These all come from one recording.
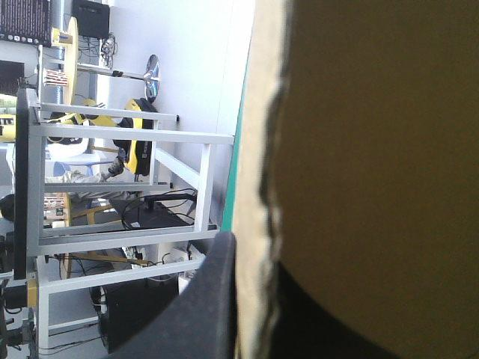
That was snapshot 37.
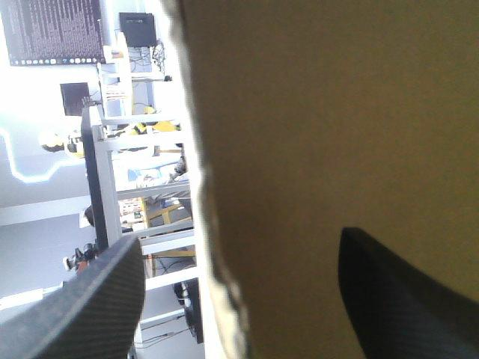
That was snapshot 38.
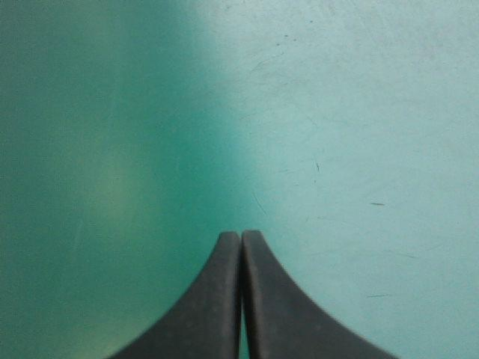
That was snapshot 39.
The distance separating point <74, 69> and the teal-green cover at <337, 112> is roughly 25 cm.
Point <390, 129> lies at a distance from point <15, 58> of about 35 cm.
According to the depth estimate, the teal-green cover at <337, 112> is 30 cm from the camera.
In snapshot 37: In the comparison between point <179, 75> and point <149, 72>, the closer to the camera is point <179, 75>.
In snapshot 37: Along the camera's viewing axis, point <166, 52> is 337 cm out.
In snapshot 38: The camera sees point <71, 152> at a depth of 317 cm.
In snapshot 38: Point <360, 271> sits 10 cm from the camera.
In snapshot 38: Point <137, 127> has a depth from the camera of 358 cm.
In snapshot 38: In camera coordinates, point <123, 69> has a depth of 346 cm.
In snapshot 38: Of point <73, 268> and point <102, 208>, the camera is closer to point <102, 208>.
